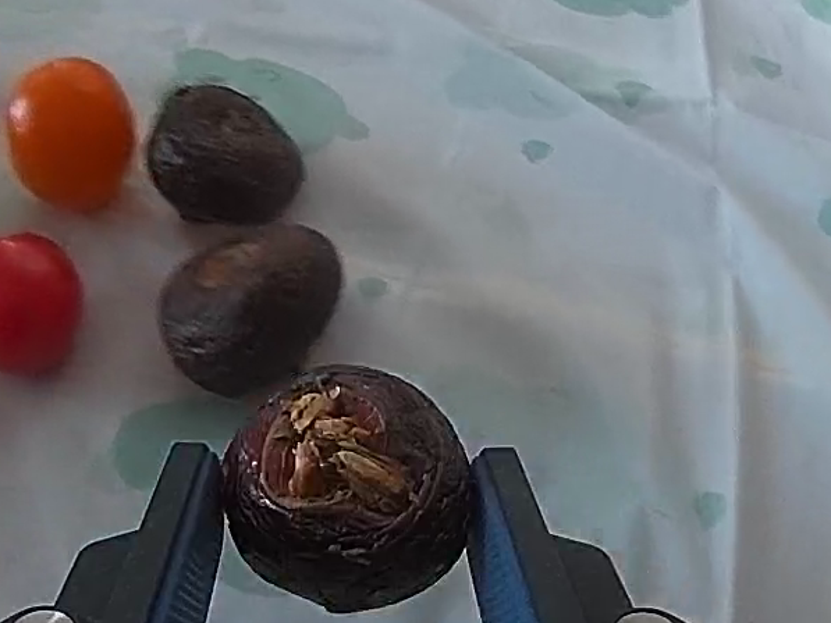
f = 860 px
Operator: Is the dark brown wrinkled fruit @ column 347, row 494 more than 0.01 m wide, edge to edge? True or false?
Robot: True.
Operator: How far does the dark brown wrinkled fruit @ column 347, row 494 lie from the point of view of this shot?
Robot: 0.107 m.
